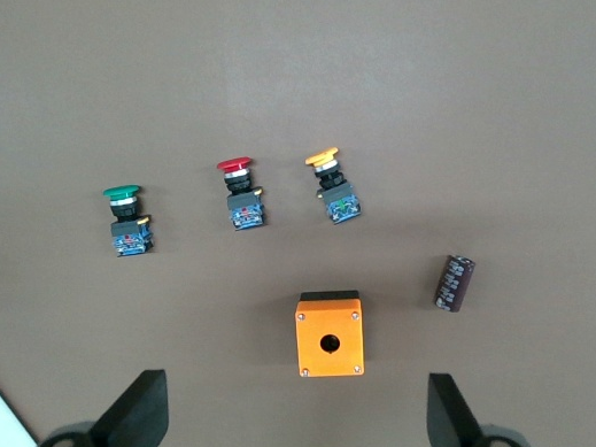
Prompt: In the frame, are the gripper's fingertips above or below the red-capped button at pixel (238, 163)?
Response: The gripper's fingertips appear below the red-capped button at pixel (238, 163) in the frame.

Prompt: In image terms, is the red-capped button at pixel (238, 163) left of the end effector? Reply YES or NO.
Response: YES

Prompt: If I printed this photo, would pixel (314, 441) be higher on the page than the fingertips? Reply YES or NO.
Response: NO.

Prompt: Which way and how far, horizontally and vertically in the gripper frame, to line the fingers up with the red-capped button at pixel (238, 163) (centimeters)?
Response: You'd move 8.8 cm left and 8.6 cm up.

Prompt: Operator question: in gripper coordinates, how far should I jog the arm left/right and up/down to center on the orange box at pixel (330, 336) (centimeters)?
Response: The gripper should go 1.3 cm right and 10.7 cm down.

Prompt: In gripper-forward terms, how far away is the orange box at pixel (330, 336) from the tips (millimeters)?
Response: Around 329 mm to go.

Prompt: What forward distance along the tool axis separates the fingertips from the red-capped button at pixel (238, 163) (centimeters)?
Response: The red-capped button at pixel (238, 163): 33.5 cm.

